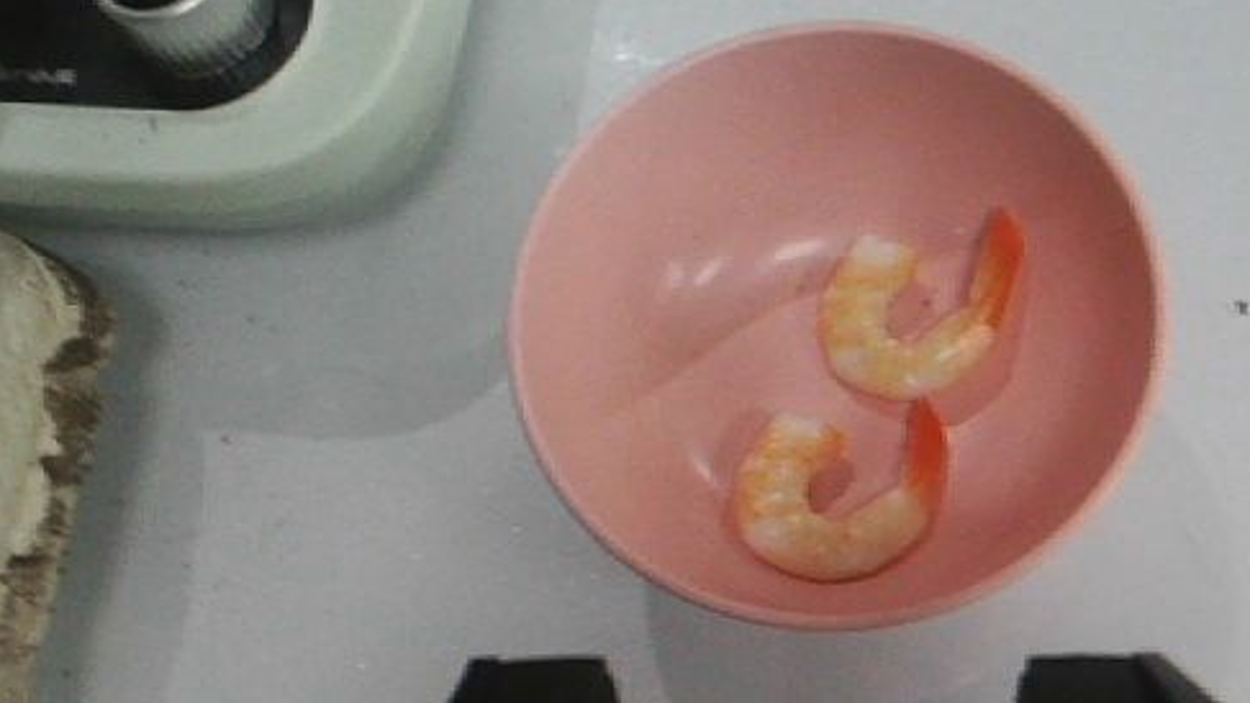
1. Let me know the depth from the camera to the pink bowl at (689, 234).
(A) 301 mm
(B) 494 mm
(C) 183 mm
A
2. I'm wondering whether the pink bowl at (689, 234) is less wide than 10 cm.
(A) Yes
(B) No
B
